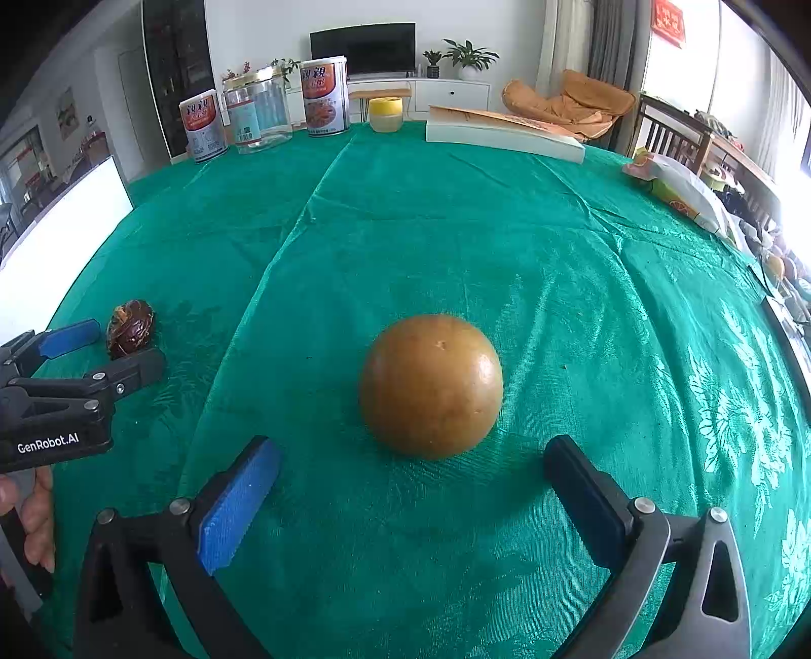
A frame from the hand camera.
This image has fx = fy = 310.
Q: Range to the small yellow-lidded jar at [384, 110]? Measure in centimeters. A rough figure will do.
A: 32
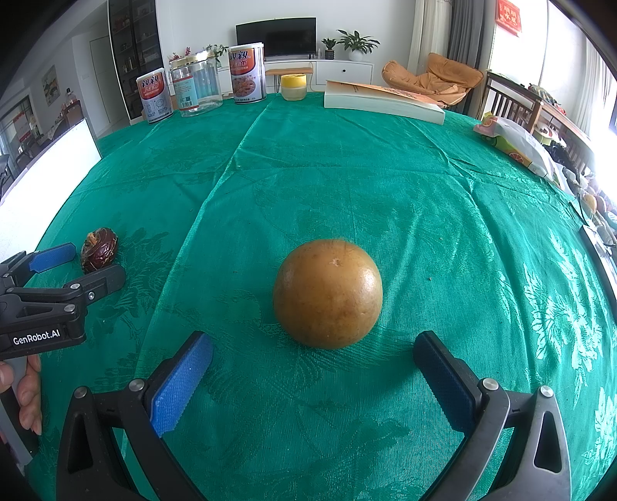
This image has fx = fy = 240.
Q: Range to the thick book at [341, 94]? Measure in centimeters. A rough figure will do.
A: 30
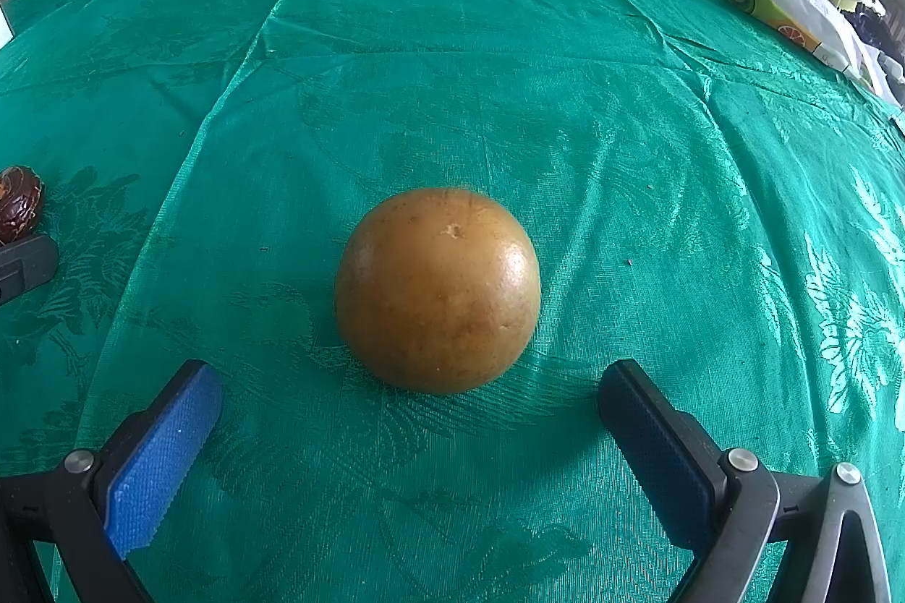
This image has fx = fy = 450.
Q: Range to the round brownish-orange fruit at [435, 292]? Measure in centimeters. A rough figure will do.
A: 8
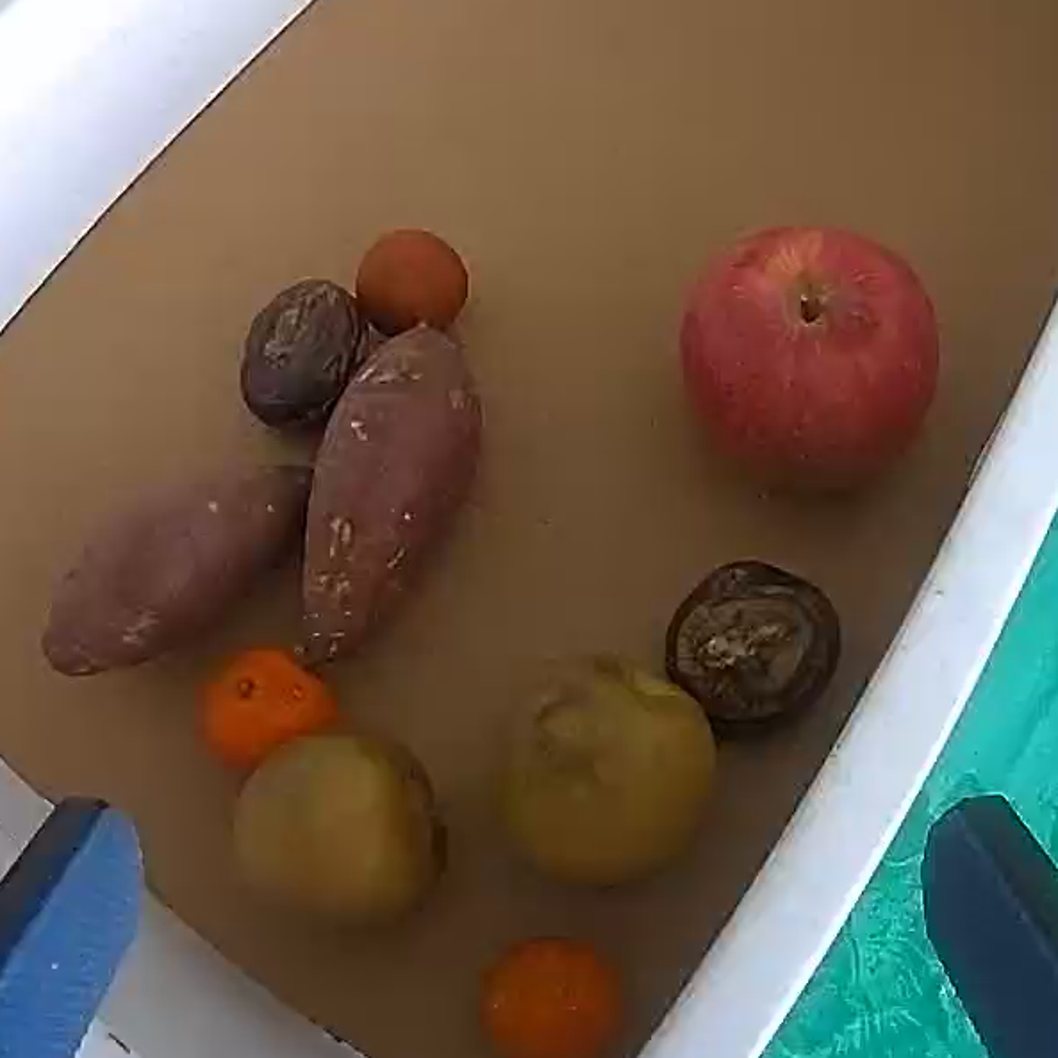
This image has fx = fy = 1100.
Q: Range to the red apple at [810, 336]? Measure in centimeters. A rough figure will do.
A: 25
